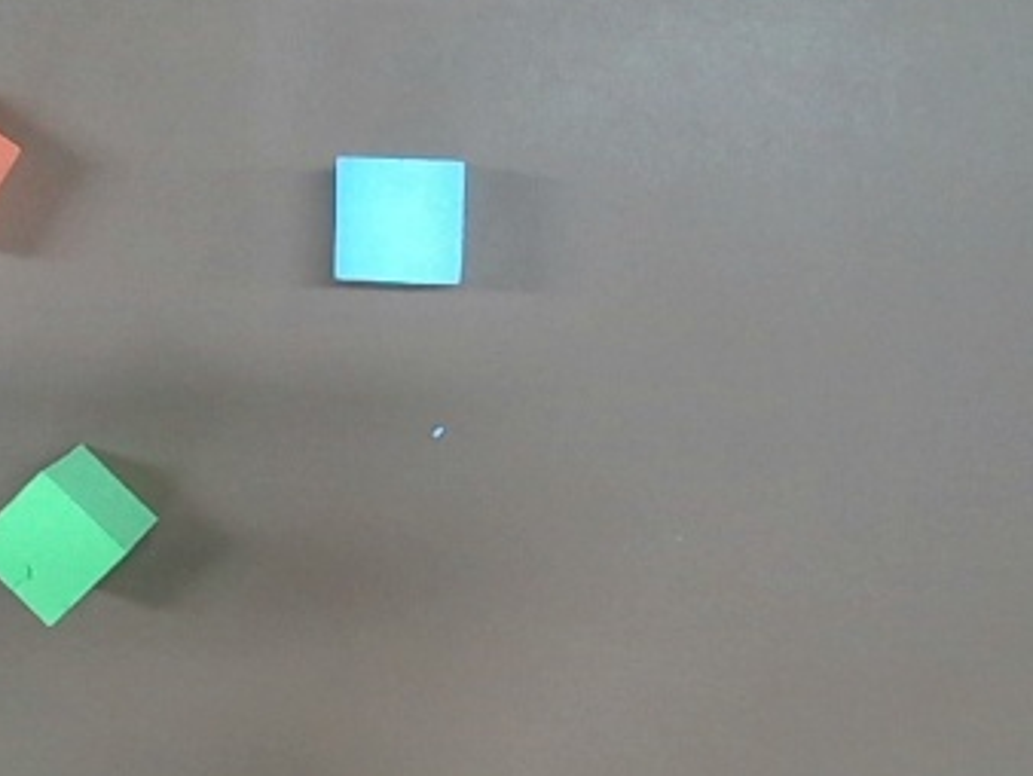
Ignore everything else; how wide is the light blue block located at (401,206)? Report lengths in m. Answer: 0.060
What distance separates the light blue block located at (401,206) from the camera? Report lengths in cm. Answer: 56.5
